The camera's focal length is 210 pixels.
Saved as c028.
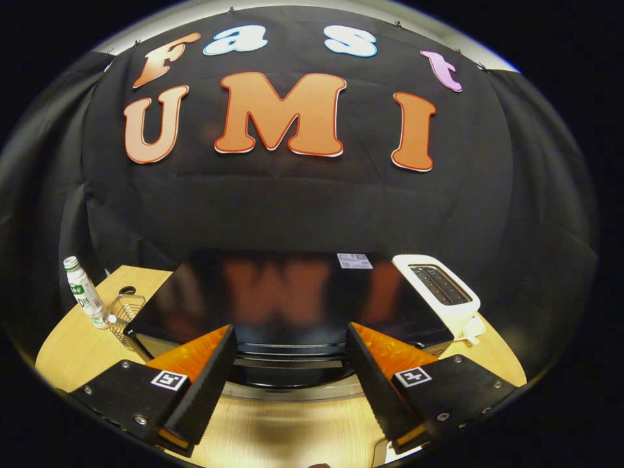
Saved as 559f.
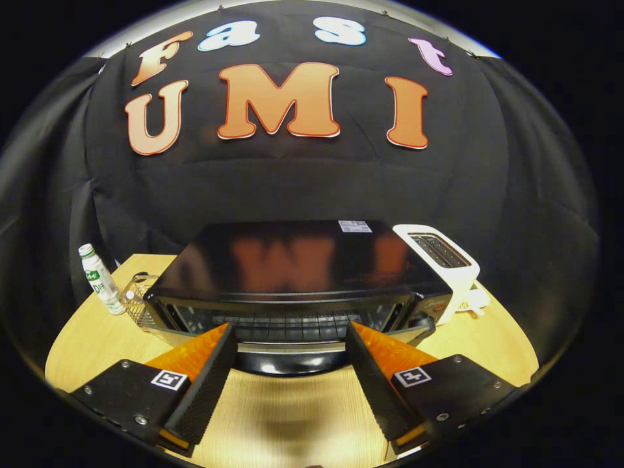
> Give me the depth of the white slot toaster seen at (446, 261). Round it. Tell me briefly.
That's 13 inches.
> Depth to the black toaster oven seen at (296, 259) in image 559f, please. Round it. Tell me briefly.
I'd say 9 inches.
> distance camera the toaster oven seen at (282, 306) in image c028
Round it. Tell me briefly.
Looks like 7 inches.
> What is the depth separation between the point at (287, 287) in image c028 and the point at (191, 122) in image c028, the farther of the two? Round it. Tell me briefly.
The gap is 10 inches.
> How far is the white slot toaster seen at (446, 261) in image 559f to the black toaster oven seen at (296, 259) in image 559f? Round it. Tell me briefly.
Estimated: 11 inches.
